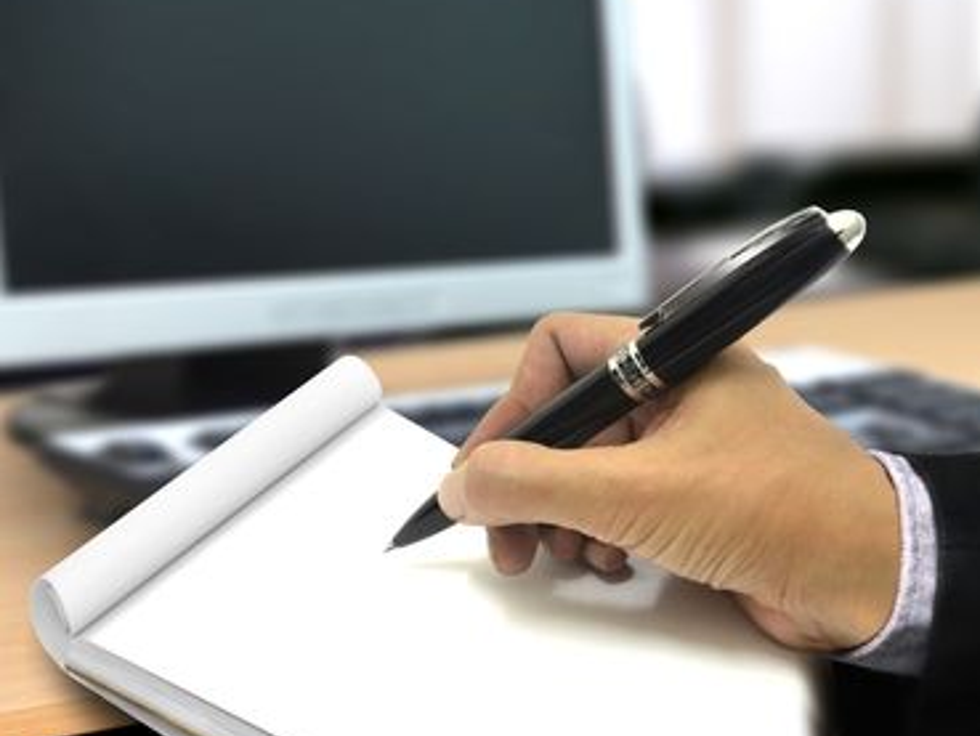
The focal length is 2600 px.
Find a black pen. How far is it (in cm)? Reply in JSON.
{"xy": [681, 336], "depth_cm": 64.0}
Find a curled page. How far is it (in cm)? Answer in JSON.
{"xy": [197, 503], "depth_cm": 66.3}
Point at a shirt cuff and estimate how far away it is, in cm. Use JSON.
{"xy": [914, 580], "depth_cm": 66.6}
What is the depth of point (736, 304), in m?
0.64
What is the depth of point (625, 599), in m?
0.67
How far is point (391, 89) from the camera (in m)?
0.97
